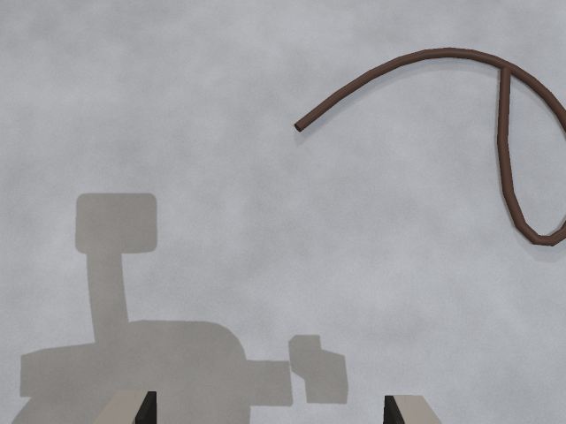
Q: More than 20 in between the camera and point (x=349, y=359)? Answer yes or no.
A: no
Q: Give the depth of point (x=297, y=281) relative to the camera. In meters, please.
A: 0.248
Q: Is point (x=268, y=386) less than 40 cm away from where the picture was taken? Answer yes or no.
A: yes
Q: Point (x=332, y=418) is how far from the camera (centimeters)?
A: 22.9
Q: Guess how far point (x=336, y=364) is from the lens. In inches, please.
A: 9.3
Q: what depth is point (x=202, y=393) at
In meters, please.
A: 0.231
